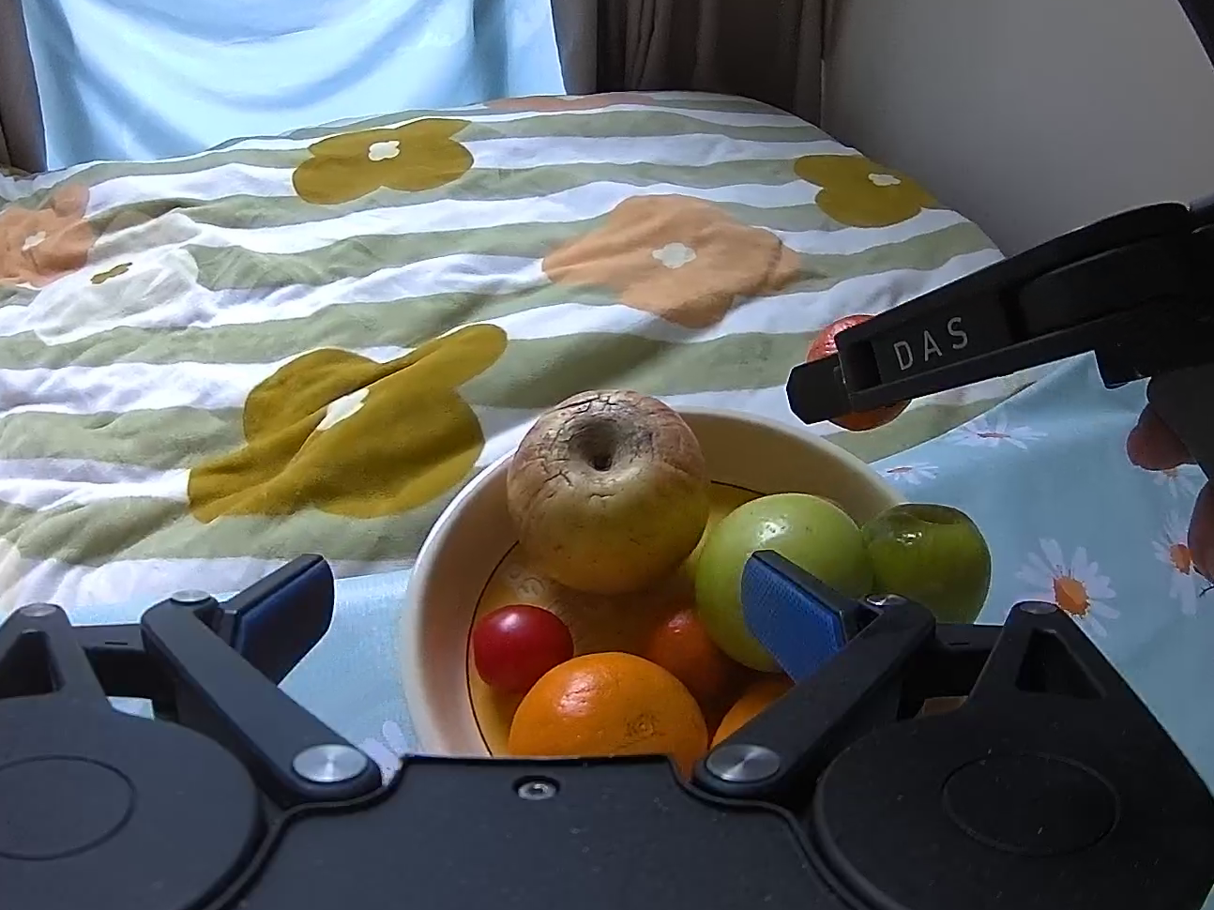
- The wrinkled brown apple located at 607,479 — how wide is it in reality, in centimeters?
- About 6.7cm
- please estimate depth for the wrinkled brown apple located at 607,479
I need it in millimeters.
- About 223mm
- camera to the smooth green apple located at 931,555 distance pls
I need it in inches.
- About 7.4in
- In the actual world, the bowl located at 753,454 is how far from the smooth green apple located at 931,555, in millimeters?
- About 103mm
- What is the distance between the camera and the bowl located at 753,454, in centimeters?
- About 28.3cm
